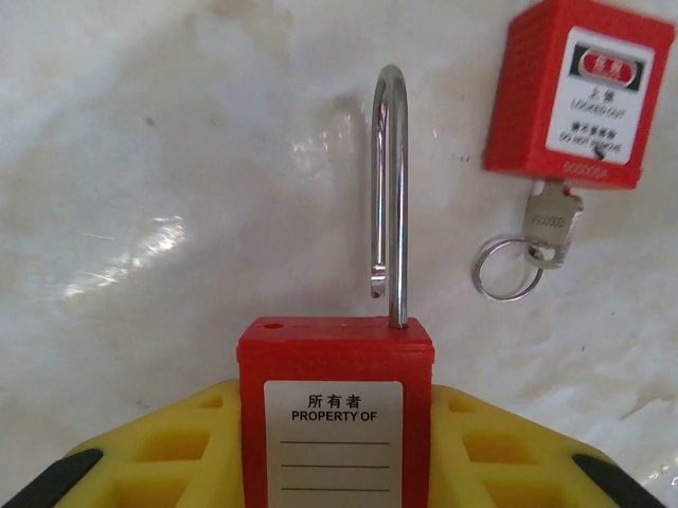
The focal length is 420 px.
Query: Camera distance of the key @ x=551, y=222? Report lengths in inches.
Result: 4.9
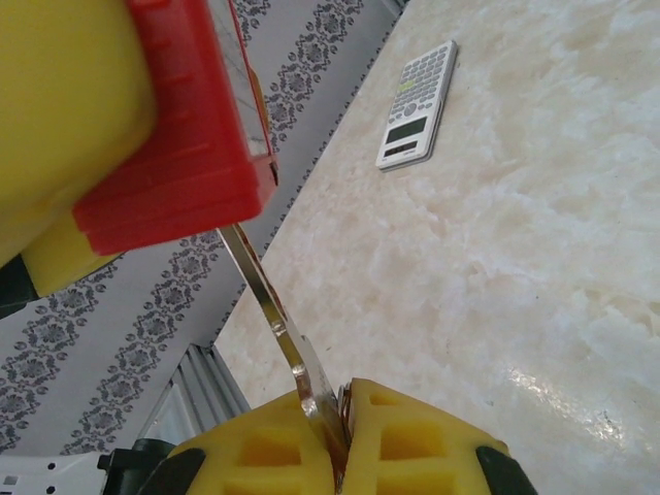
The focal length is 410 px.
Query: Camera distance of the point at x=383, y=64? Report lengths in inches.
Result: 25.0
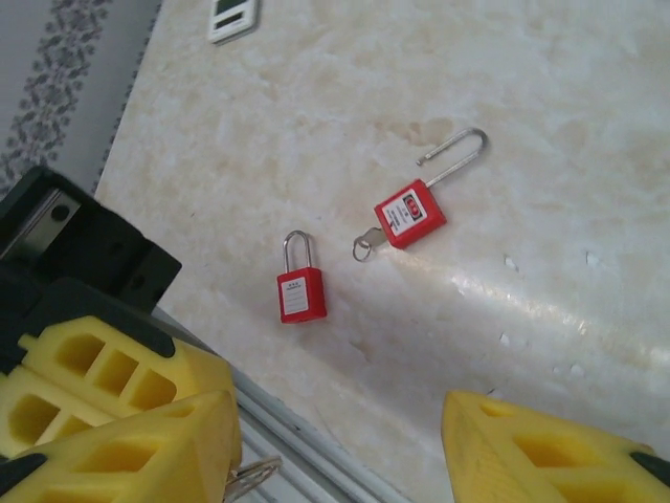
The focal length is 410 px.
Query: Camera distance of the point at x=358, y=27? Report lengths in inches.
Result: 16.1
